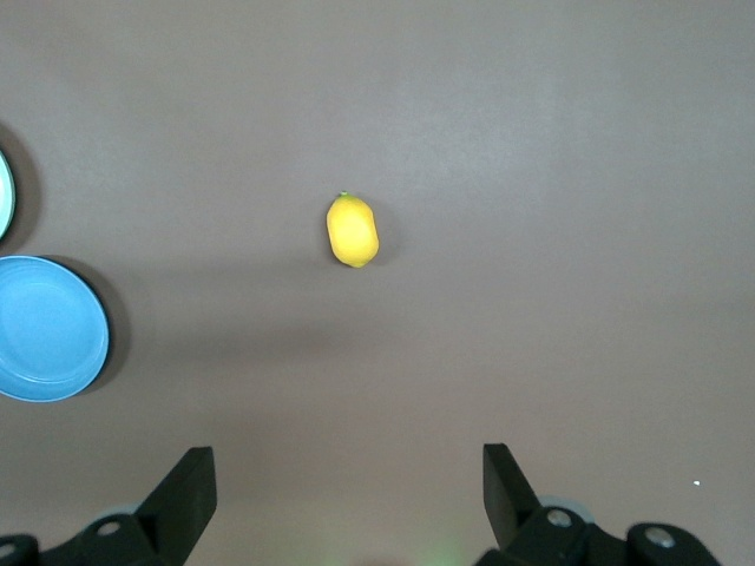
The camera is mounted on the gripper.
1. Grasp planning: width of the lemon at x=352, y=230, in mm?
about 54 millimetres
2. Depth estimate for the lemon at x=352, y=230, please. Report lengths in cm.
about 52.9 centimetres
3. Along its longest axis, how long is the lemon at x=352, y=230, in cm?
about 9.0 centimetres
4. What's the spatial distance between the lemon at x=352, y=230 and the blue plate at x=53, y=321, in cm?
about 42.2 centimetres
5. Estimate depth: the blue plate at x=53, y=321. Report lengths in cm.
about 60.0 centimetres
